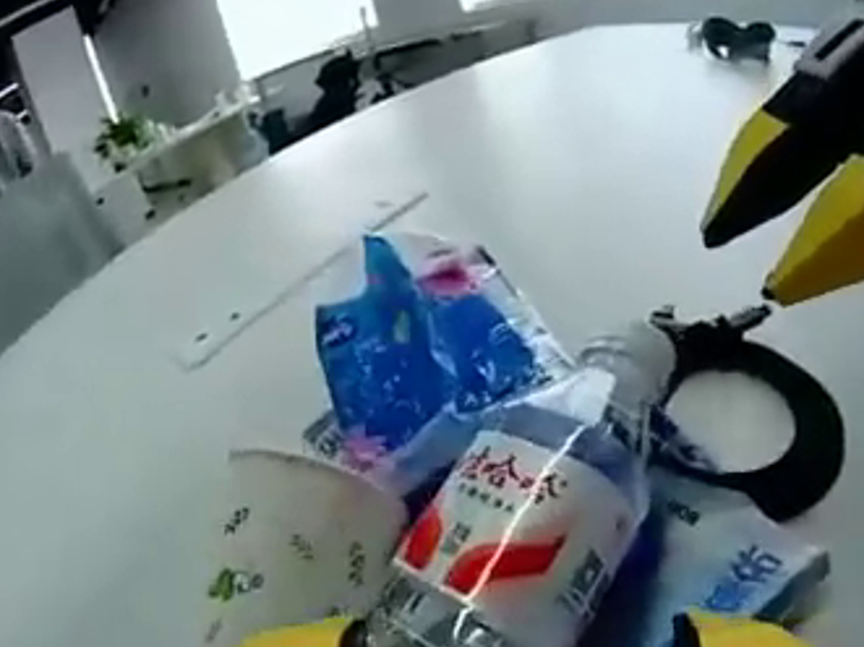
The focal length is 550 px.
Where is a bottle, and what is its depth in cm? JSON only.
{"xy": [505, 567], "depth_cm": 13.3}
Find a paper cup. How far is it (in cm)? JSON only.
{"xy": [306, 530], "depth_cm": 15.2}
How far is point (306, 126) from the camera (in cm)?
233.5
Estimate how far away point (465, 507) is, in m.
0.15
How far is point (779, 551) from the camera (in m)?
0.16
